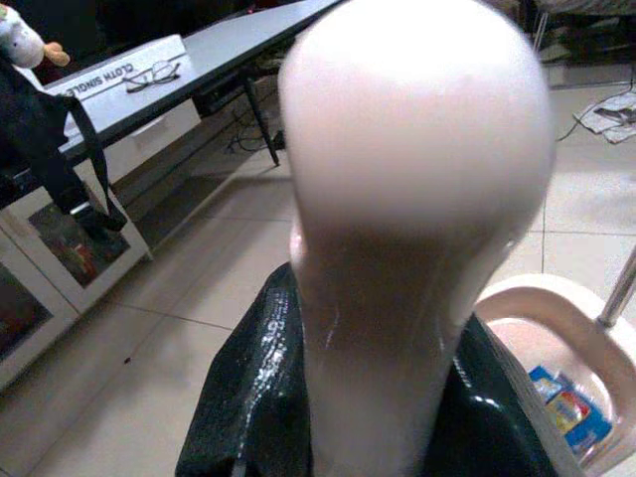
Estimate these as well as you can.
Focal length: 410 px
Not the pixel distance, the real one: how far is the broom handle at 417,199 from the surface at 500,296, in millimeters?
552 mm
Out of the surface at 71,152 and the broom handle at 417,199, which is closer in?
the broom handle at 417,199
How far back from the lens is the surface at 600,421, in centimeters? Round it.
47 cm
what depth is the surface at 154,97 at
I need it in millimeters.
743 mm
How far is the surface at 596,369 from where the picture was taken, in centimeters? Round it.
49 cm
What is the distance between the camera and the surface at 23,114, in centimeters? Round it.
53 cm
